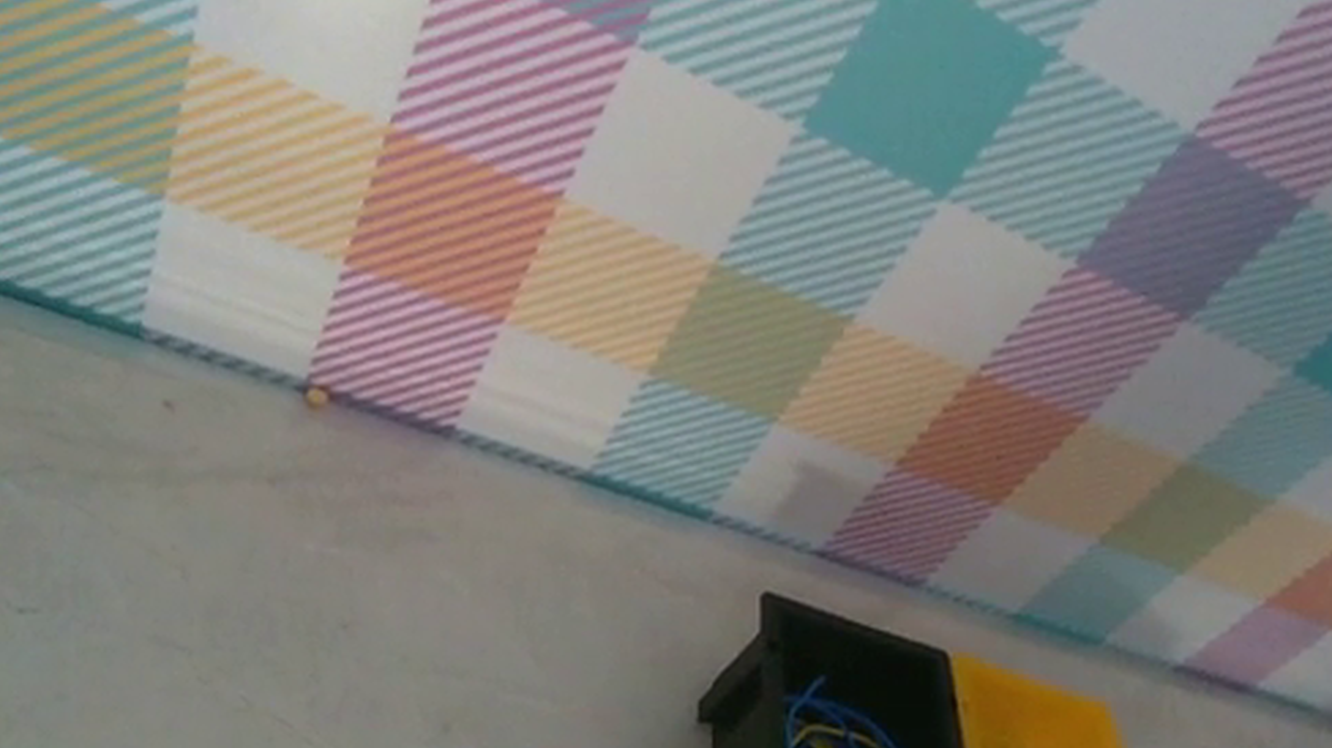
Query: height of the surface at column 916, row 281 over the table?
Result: around 204 millimetres
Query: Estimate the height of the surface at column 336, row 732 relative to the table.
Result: around 0 millimetres
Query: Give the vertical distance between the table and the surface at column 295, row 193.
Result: around 110 millimetres
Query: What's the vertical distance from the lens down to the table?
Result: around 459 millimetres
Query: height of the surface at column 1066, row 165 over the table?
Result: around 298 millimetres
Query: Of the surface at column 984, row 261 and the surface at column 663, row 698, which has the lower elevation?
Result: the surface at column 663, row 698
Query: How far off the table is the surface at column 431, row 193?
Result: around 140 millimetres
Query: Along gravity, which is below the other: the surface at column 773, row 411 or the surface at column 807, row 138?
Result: the surface at column 773, row 411
